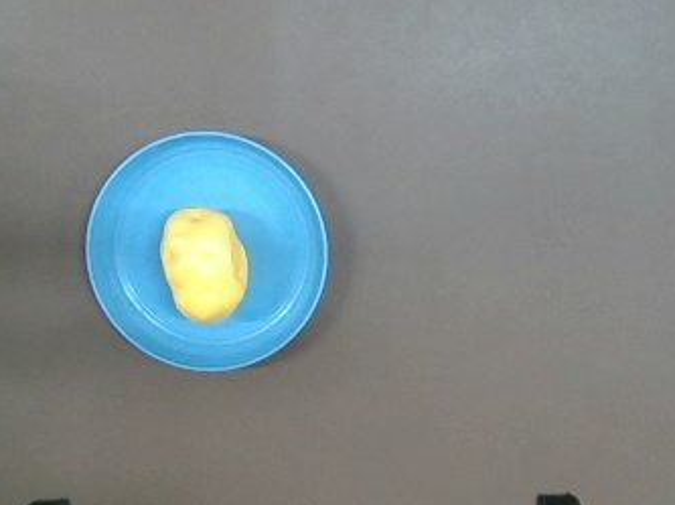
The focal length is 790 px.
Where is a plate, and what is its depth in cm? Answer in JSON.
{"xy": [223, 171], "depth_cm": 64.8}
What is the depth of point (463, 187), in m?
0.65
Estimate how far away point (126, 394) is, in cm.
68.3
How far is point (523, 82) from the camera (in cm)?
63.8
